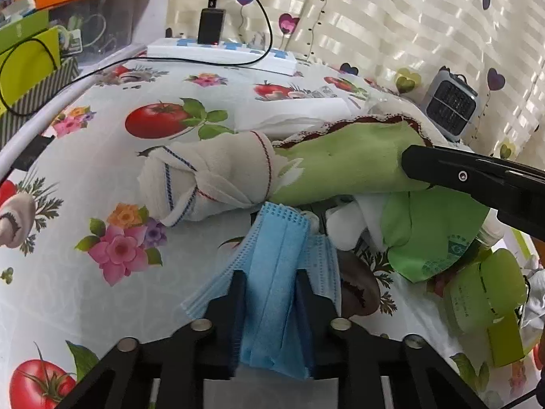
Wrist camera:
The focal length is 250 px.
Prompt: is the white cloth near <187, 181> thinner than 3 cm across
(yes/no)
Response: no

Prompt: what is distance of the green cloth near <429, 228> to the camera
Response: roughly 14.1 cm

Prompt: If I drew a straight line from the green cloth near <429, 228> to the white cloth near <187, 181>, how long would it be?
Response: roughly 15.4 cm

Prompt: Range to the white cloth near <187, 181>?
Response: roughly 12.0 cm

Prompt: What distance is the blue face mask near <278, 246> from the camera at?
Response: roughly 11.1 cm

